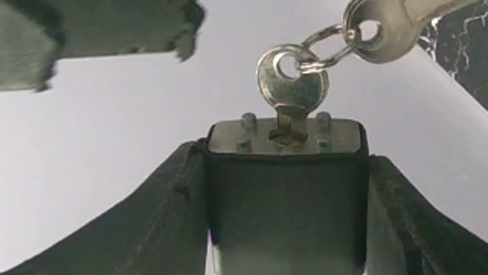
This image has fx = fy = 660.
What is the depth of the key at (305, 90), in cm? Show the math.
Actual span ≈ 1.3 cm
Endpoints: (266, 100), (327, 86)
Span in pixels = sqrt((327 - 266)^2 + (100 - 86)^2) = 63 px
Depth = focal length * actual span / span in pixels = 660 * 1.3 / 63 = 13.6 cm
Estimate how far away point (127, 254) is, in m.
0.09
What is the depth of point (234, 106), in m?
0.86
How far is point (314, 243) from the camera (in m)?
0.14
